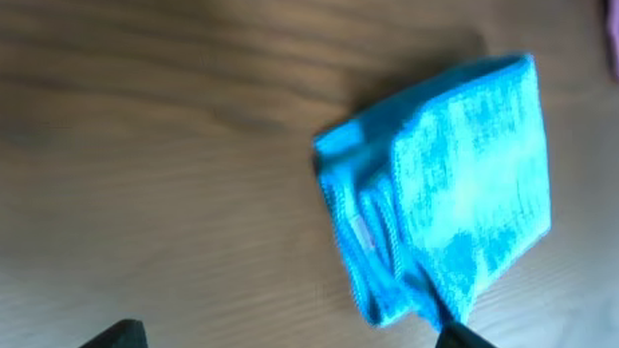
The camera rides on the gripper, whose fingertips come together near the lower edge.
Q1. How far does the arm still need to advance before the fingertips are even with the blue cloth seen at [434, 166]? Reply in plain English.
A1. Only counting the approach direction, the blue cloth seen at [434, 166] is forward of the fingertip plane by 0.134 metres.

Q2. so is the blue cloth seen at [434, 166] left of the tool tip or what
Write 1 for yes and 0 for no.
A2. 0

